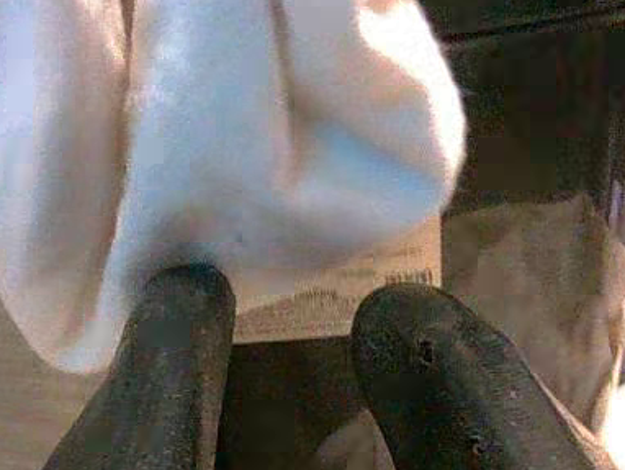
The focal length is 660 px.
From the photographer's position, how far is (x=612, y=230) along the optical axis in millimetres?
137

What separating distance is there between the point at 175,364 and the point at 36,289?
4.7 centimetres

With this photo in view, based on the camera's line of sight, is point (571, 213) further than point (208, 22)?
Yes

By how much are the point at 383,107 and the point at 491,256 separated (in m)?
0.055

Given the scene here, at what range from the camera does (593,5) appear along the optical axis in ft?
0.371

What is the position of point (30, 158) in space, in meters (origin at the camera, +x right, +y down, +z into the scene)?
(-0.041, -0.011, 0.091)

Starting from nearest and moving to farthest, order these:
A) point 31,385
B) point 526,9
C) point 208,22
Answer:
point 208,22
point 526,9
point 31,385

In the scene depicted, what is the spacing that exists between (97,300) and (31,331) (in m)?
0.015

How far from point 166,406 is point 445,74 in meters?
0.056

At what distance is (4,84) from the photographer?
0.294 ft

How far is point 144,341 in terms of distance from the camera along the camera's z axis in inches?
2.94

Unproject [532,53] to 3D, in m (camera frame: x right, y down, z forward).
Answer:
(0.035, -0.030, 0.113)

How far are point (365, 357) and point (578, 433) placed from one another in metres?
0.034

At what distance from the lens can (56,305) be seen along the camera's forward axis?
0.351 ft

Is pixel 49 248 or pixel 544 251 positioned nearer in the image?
pixel 49 248

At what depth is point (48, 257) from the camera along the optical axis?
101mm

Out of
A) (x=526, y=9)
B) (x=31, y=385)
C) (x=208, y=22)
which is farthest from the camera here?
(x=31, y=385)

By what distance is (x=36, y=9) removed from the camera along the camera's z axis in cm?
8.2

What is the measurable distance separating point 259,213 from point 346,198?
0.012 meters

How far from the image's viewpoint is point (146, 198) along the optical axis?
92 millimetres

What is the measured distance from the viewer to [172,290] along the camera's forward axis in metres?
0.089

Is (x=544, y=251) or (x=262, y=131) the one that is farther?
(x=544, y=251)

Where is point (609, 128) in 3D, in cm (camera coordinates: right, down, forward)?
(5.2, -1.9, 12.5)
